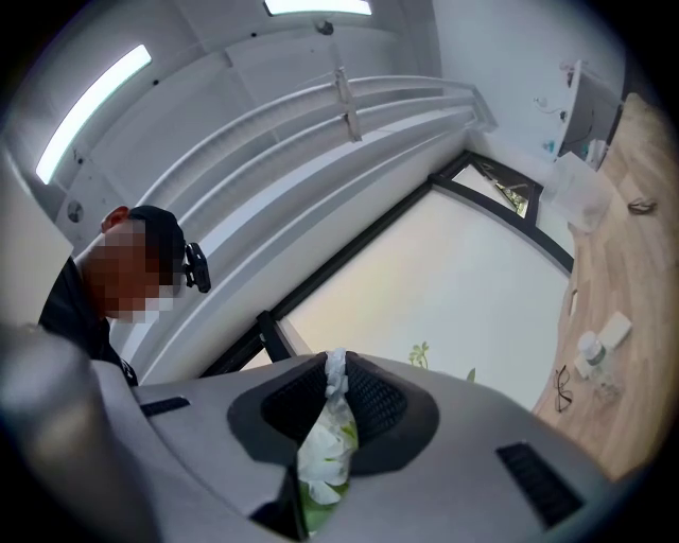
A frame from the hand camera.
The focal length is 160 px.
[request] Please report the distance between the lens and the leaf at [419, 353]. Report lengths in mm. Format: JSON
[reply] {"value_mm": 678}
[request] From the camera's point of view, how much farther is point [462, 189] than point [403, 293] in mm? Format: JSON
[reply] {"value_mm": 135}
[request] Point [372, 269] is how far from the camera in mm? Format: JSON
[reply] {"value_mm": 956}
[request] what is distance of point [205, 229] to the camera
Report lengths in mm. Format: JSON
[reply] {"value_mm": 579}
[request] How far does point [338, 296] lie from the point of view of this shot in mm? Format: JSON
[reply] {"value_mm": 923}
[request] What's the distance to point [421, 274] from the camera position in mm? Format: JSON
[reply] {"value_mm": 861}
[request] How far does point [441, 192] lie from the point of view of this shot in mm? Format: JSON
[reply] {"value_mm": 1109}
